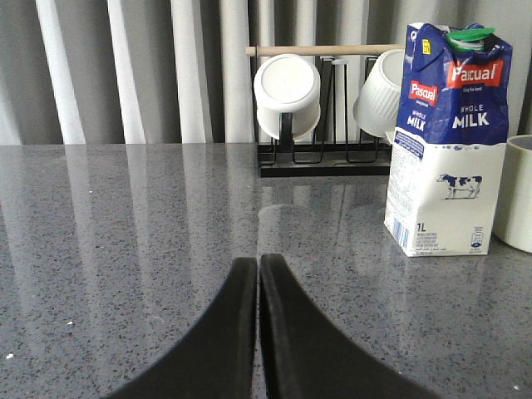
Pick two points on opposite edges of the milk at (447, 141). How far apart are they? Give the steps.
Physical span ≈ 9.6 cm
Opposite edges: (394, 135), (505, 149)
Span in pixels = √((505 − 394)² + (149 − 135)²) = 112 px
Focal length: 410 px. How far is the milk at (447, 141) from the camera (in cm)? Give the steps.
Depth = focal length × physical span / span in pixels = 410 × 9.6 / 112 = 35.1 cm
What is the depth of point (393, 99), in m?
0.519
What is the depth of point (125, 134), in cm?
78.5
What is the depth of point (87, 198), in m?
0.521
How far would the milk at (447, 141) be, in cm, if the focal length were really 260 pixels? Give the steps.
Depth = focal length × physical span / span in pixels = 260 × 9.6 / 112 = 22.3 cm
